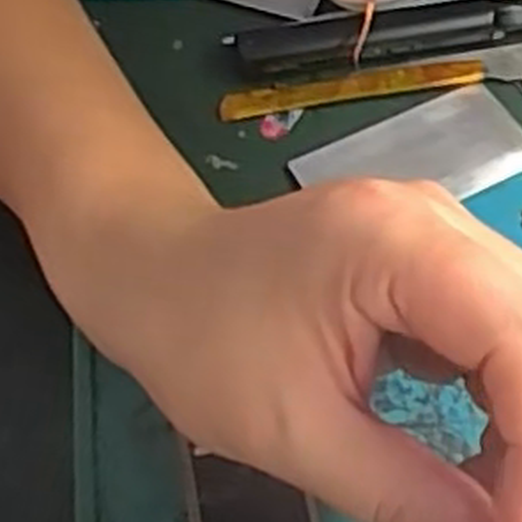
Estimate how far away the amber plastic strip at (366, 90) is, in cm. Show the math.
Edges: (218, 109), (484, 66)
Physical span: about 10.0 cm
Span in pixels = sqrt((484 - 218)^2 + (109 - 66)^2) = 269 px
Focal length: about 1040 px
Depth = focal length * physical span / span in pixels = 1040 * 10.0 / 269 = 38.7 cm
